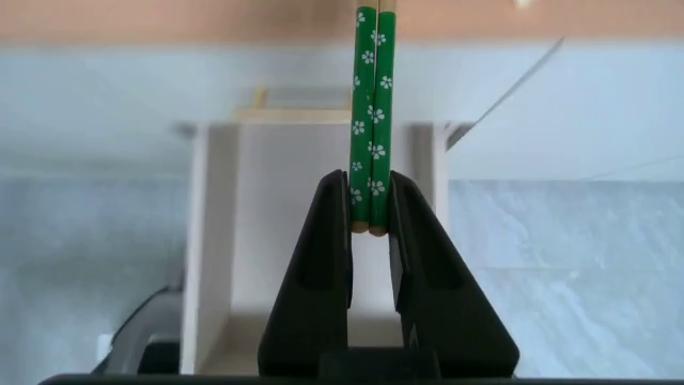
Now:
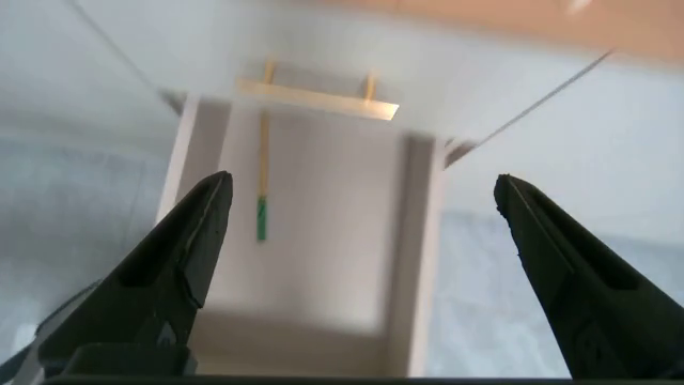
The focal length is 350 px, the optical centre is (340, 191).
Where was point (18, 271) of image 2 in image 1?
[86, 292]
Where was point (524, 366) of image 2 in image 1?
[566, 322]
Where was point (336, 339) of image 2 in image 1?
[370, 322]
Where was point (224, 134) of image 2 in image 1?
[238, 149]
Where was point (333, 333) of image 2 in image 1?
[367, 316]
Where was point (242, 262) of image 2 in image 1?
[273, 263]
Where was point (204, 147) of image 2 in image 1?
[220, 166]
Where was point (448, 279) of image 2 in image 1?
[478, 248]
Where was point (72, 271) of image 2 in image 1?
[130, 287]
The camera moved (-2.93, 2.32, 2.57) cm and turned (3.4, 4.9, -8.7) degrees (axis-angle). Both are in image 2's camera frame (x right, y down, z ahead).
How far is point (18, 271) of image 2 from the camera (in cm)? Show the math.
Match in image 1: (86, 292)
Lens distortion: small
Corrected for the turn = (86, 292) rotated by (-3.4, -4.9, 8.7) degrees = (17, 277)
Shift in y = 277 - 271 = 6 px, too small to triangulate
Depth ≈ 86.1 cm
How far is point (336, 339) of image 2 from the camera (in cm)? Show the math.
Match in image 1: (370, 322)
Lens distortion: small
Corrected for the turn = (370, 322) rotated by (-3.4, -4.9, 8.7) degrees = (318, 347)
Shift in x = 318 - 336 = -18 px
Pixels from centre = 318 - 340 = -22 px
Depth = (focal length * move right - pixels from centre * move ahead) / shift = (350 * (-2.93) - (-22) * 2.57) / (-18) = (-1025.5 - (-56.54)) / (-18) = -968.96 / (-18) = 53.8 cm
